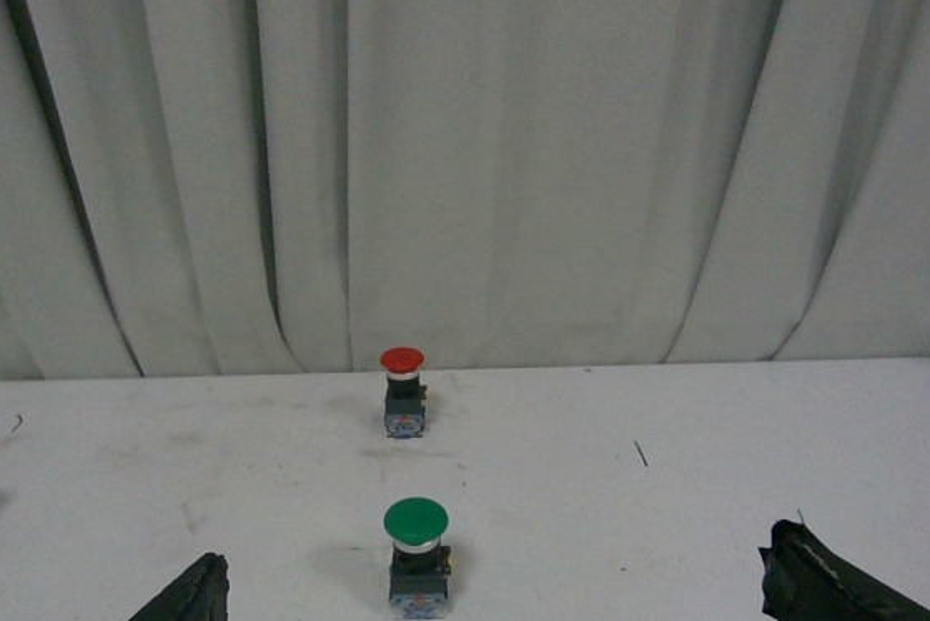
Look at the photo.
**How far forward along the gripper's pointing direction does the green button sit relative to the gripper's fingertips in metres? A rough figure will do. Just the number.**
0.22

**Is the green button to your left, gripper-wise? (Y/N)**
Y

